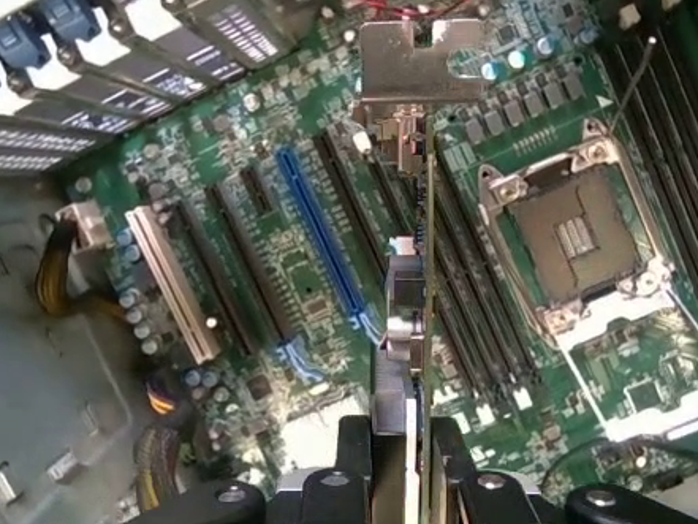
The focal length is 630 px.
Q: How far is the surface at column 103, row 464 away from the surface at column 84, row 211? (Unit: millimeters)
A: 124 millimetres
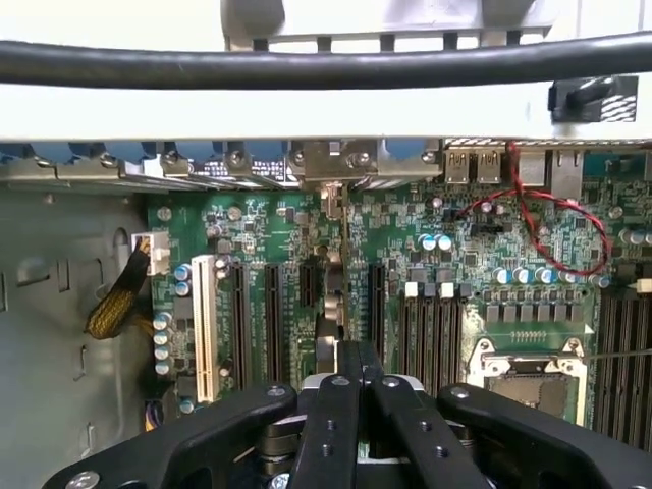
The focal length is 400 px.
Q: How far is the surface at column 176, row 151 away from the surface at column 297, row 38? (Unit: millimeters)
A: 157 millimetres
